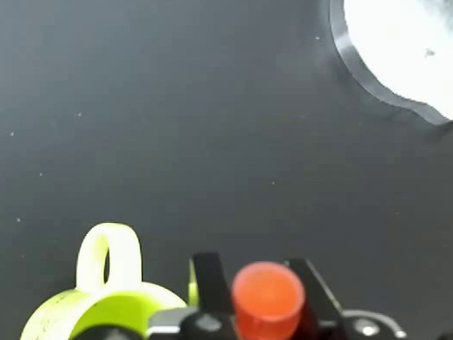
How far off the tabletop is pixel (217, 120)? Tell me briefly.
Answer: Relative to the tabletop, the height of pixel (217, 120) is 0.000 m.
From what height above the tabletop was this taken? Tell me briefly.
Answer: The camera is 0.408 m above the tabletop.
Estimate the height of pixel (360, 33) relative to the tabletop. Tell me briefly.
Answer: Pixel (360, 33) is 0.019 m above the tabletop.
